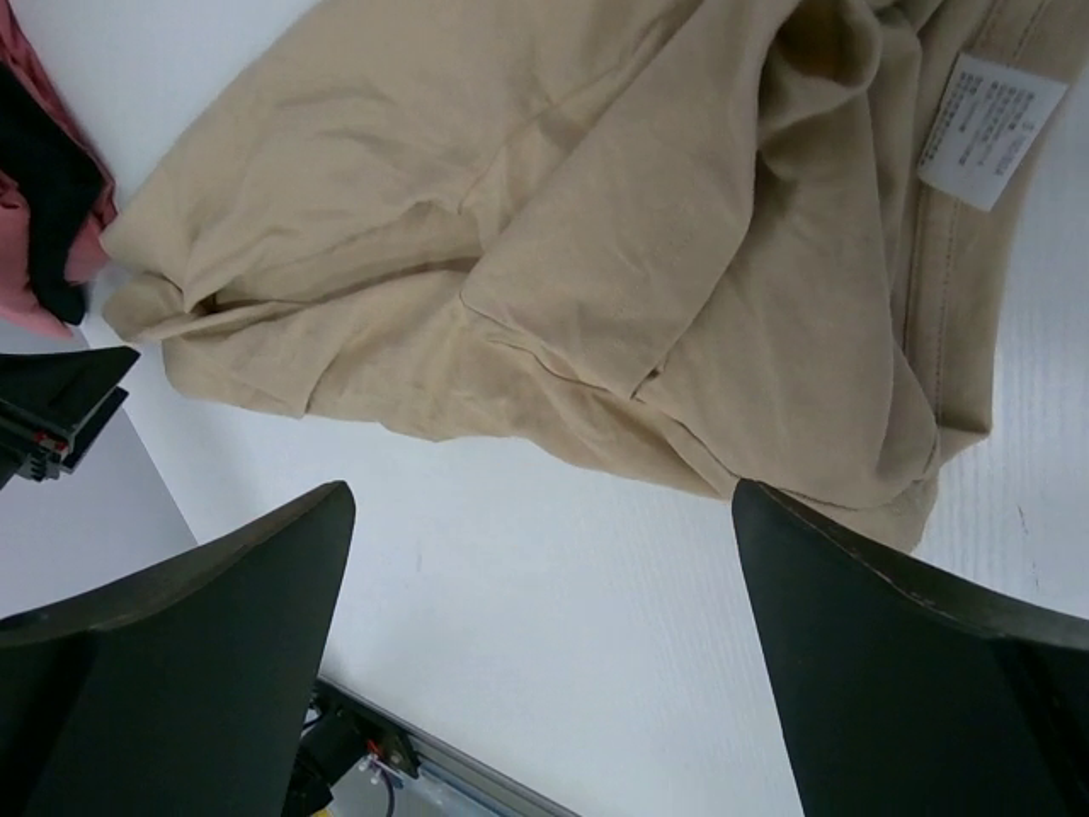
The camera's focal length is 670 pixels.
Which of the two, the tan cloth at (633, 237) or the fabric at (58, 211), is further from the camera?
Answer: It would be the fabric.
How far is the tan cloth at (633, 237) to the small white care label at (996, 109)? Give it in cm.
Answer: I get 10.2 cm.
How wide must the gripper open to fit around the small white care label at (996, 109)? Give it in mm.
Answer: Maybe 24 mm.
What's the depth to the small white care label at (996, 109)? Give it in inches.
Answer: Maybe 6.6 in.
